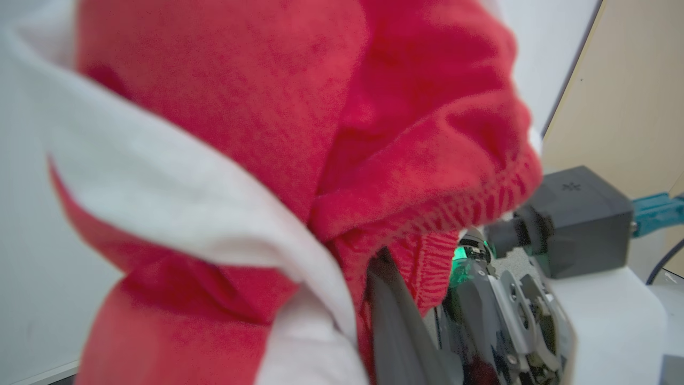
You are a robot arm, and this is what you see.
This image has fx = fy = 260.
Question: Quick one: depth of pixel (55,268) (mm)?
Answer: Its depth is about 419 mm.

Question: How far is pixel (51,281) from where the picture was taken (mm)?
Answer: Estimated at 422 mm.

Question: What distance separates pixel (86,277) from the camera (mm)?
Answer: 454 mm, roughly.

Question: What is the true 3D distance from pixel (51,281) to pixel (86,277) (mm)?
Answer: Just about 49 mm.

